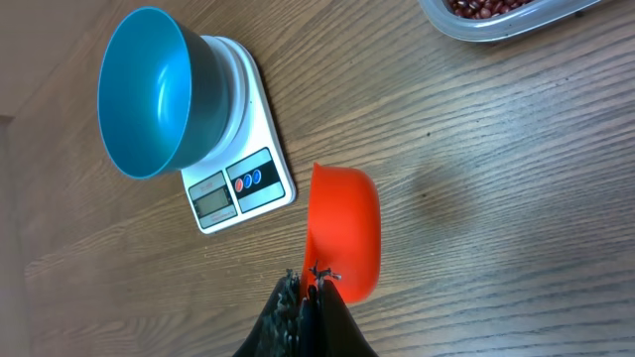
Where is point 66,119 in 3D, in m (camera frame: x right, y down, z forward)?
(-0.500, -0.115, 0.644)

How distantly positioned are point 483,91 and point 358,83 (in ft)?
0.351

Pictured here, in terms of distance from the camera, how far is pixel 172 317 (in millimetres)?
463

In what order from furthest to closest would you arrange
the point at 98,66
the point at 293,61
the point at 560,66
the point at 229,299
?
1. the point at 98,66
2. the point at 229,299
3. the point at 293,61
4. the point at 560,66

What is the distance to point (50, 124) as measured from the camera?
690 millimetres

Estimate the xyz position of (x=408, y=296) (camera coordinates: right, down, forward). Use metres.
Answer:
(0.081, 0.103, 0.278)

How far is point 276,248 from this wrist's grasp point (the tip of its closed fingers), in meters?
0.269

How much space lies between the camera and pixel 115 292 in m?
0.549

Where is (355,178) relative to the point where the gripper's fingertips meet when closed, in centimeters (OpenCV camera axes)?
(1.8, -3.4, 4.7)

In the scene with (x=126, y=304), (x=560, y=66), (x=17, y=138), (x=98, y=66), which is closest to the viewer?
(x=560, y=66)

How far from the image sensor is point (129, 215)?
521 millimetres

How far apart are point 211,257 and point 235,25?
0.290 meters

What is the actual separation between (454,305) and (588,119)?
0.165m

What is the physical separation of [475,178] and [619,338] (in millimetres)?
132

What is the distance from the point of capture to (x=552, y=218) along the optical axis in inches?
8.79

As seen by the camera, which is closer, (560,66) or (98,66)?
(560,66)

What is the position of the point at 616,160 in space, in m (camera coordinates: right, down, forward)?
(0.193, -0.011, 0.205)

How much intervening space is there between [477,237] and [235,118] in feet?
0.821

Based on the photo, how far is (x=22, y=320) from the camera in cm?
77.4

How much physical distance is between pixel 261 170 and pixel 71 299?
58.5 centimetres

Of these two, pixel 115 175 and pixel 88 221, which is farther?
pixel 88 221

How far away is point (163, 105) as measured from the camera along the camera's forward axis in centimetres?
39.1

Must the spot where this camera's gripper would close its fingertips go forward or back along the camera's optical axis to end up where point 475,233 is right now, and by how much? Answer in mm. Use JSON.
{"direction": "forward", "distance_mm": 154}

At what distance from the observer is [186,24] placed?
0.437m

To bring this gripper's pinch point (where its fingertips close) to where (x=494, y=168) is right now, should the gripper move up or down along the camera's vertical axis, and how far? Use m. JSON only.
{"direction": "up", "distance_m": 0.041}

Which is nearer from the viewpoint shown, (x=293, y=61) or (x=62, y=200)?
(x=293, y=61)

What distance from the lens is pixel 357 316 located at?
11.98 inches
